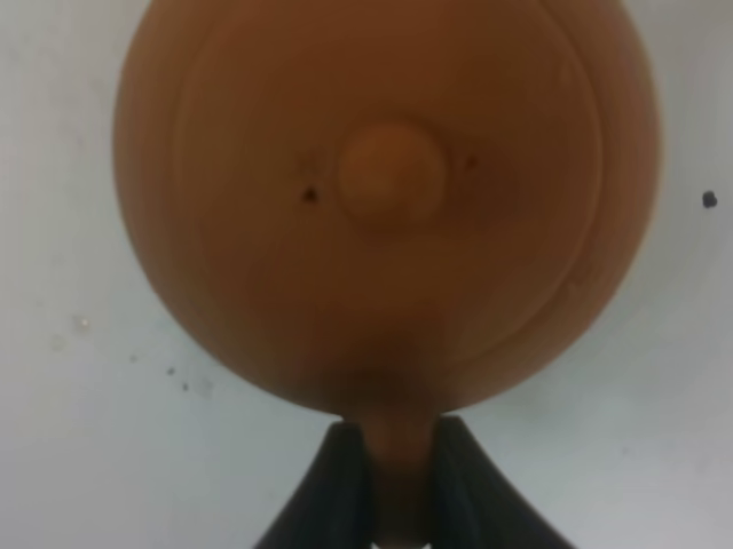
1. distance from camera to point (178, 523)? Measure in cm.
17.9
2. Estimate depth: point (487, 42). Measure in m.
0.147
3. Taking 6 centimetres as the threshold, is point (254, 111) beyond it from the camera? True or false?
true
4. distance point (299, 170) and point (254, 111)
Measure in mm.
16
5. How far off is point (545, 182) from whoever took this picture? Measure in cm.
15.4
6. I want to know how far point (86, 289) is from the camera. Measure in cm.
16.8
